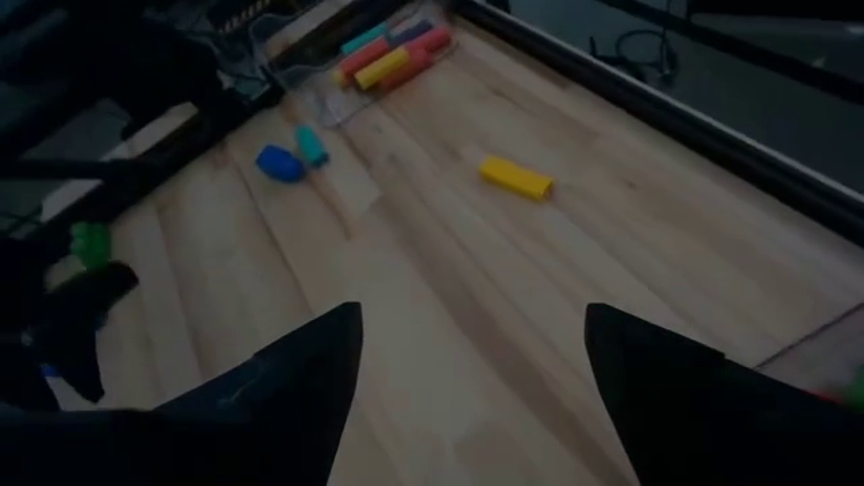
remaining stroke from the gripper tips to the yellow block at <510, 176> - 348 millimeters
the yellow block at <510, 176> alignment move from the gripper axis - 65 millimeters right and 37 millimeters down
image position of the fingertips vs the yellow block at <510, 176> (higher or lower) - lower
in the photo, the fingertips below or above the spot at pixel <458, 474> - above
